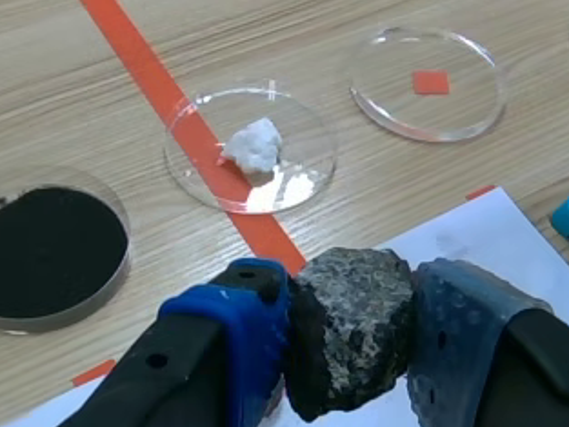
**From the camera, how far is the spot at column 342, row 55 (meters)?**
0.435 m

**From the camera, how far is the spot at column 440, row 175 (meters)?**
0.383 m

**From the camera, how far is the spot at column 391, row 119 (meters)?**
0.403 m

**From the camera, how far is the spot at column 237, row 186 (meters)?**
0.364 m

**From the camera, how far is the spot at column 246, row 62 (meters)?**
0.425 m

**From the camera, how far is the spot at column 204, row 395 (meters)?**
0.107 m

